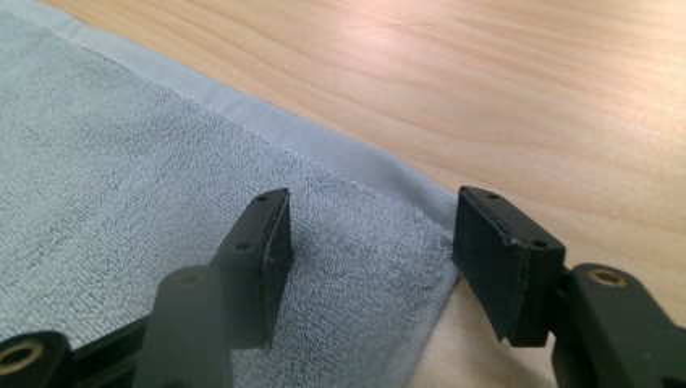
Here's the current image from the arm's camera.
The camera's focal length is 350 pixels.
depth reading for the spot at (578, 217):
0.11 m
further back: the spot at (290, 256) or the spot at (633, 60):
The spot at (633, 60)
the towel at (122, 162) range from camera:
0.15 m
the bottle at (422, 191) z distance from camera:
Bottle not found
